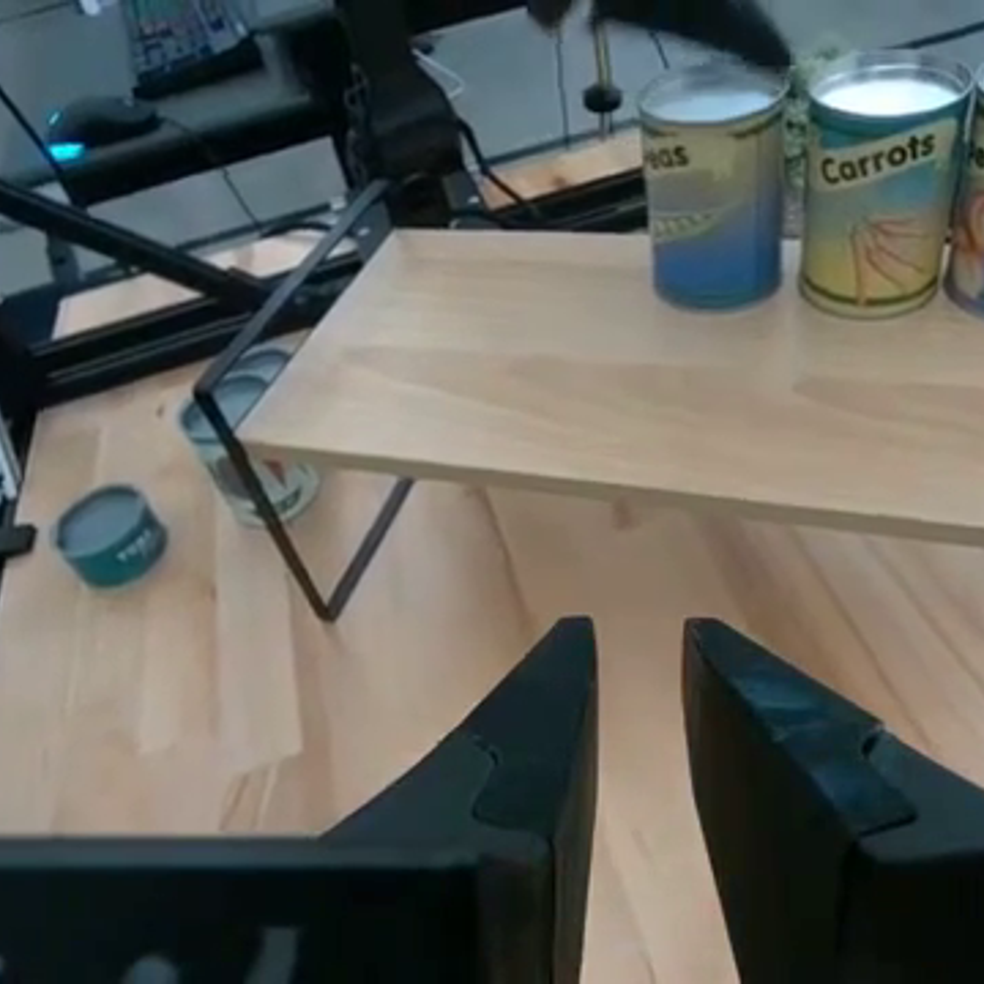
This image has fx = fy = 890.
distance gripper fingertips→the silver-topped can near (714, 105)? Round it. Answer: 35 cm
